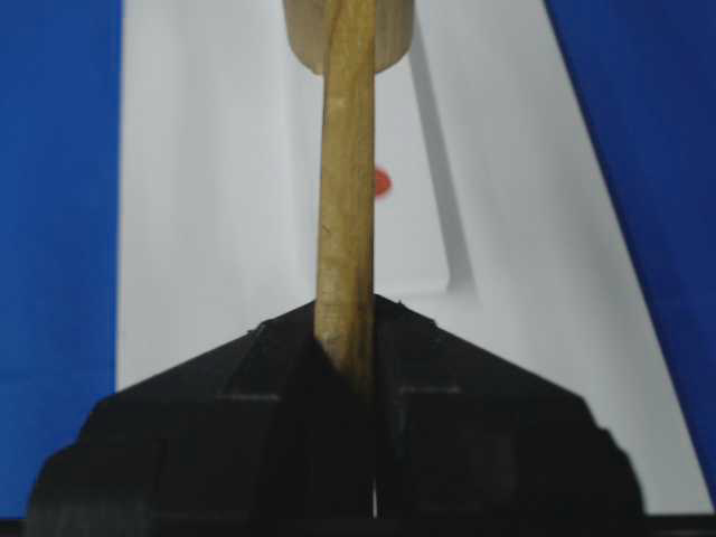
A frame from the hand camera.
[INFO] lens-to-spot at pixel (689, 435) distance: 0.29 metres
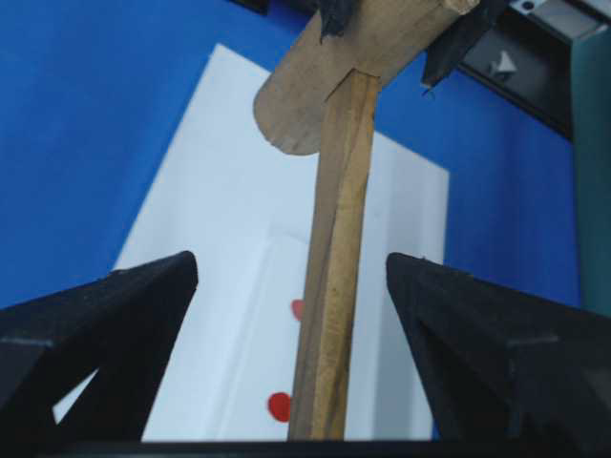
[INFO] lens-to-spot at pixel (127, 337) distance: 0.11 metres
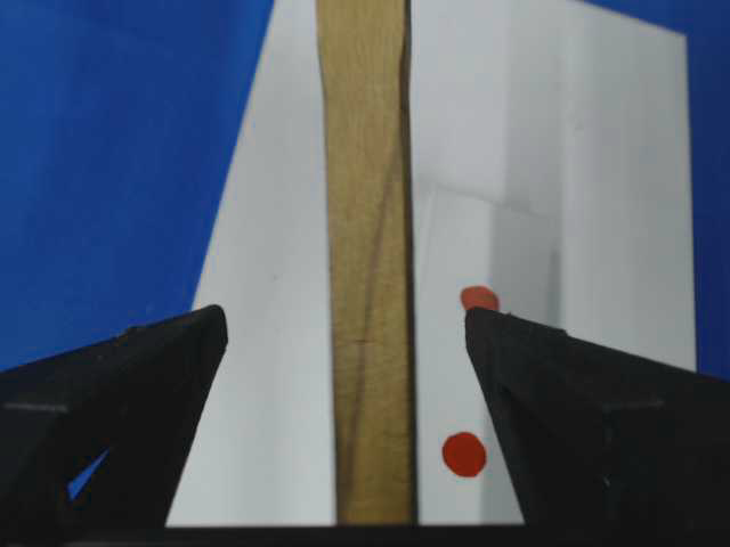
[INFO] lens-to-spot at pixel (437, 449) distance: 0.27 metres
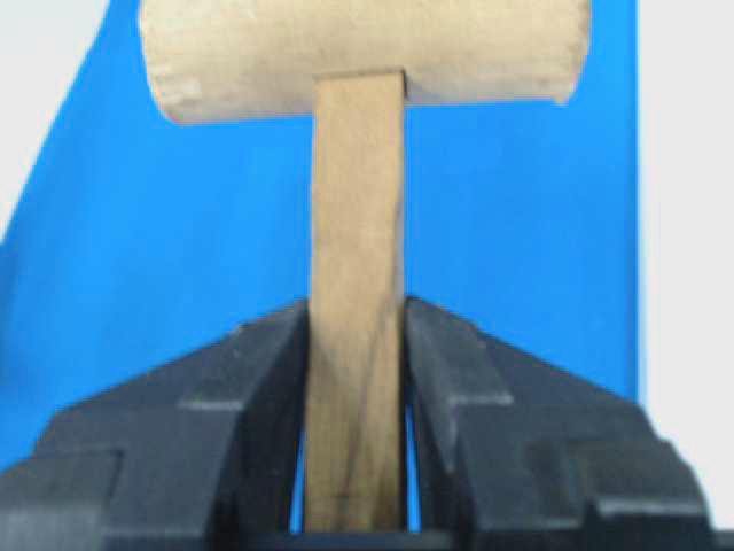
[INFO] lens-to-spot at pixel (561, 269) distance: 0.31 metres
